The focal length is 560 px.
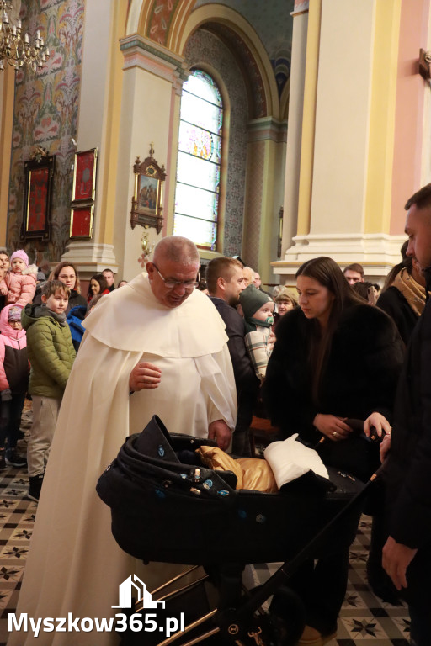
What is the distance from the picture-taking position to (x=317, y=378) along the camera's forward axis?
8.41ft

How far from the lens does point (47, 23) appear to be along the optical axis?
460 inches

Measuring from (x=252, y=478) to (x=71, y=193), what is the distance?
1000 cm

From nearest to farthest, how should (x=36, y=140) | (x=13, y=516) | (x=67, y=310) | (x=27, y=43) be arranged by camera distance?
(x=13, y=516), (x=67, y=310), (x=27, y=43), (x=36, y=140)

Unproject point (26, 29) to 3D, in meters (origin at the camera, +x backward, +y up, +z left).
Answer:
(-12.23, 6.41, 4.13)

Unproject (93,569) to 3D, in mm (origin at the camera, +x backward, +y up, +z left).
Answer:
(-2238, -987, 486)

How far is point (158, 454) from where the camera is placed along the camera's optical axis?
1.79 m

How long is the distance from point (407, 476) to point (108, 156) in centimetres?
958

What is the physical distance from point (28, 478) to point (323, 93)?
16.3 feet

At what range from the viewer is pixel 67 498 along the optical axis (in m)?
2.31

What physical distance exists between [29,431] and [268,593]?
4.56 m

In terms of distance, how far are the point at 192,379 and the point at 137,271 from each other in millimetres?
7906

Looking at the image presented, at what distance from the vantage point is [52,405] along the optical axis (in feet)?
13.5

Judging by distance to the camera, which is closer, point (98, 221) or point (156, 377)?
point (156, 377)

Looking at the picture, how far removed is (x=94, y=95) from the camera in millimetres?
10203

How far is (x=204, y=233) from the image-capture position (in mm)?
13859

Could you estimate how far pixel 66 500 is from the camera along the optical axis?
2311mm

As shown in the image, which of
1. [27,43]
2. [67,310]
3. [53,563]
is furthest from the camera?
[27,43]

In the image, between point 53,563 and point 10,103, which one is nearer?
point 53,563

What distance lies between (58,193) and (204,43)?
5.32 m

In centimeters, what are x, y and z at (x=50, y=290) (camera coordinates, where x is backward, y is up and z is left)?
(-418, 24, 124)

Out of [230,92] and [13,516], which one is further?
[230,92]

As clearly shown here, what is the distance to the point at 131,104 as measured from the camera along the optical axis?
9.88m
